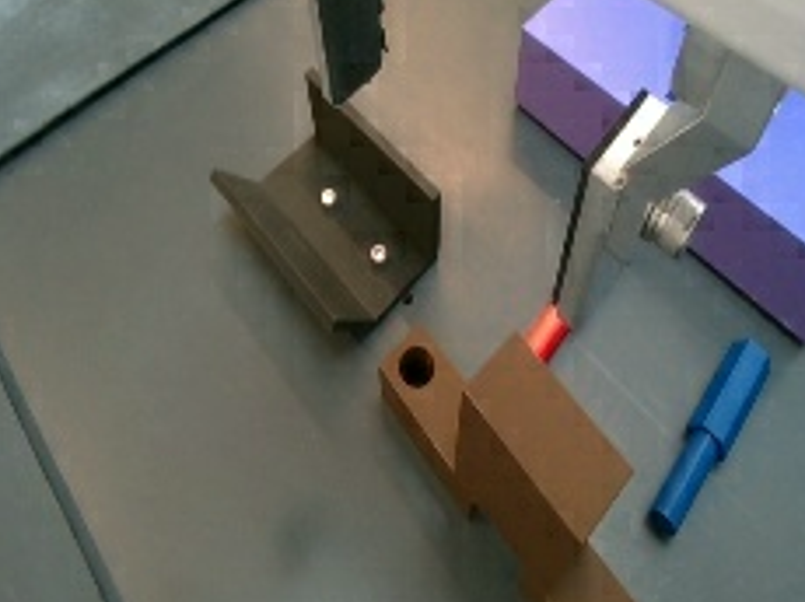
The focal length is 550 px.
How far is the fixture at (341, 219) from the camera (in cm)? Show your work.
True size ≈ 12.0 cm
Endpoints: (283, 163), (411, 287)
Size in the image = √((411 − 283)² + (287 − 163)²) = 178 px
Distance from the camera = focal length × true size / size in the image = 550 × 12.0 / 178 = 37.1 cm
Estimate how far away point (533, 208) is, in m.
0.376
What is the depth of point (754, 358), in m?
0.304
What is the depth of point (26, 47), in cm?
39.8
